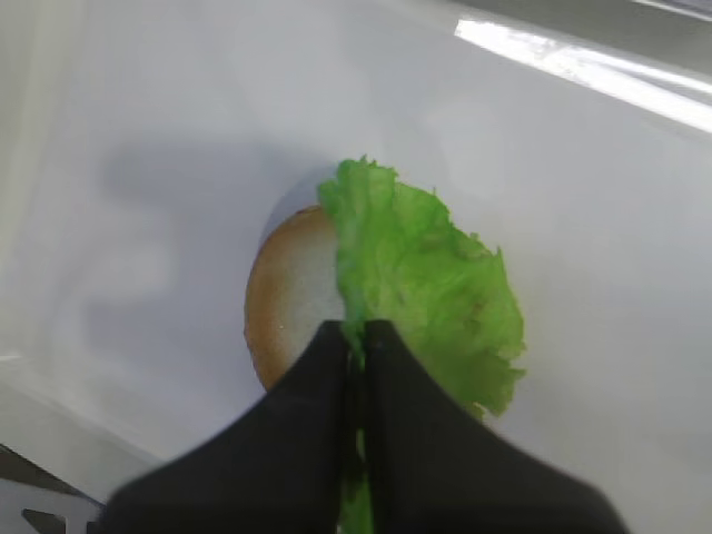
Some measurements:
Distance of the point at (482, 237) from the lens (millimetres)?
201
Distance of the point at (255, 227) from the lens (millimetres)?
228
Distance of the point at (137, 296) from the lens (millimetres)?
250
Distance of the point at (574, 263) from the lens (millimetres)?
194
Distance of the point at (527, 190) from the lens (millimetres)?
195
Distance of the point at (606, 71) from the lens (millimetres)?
183
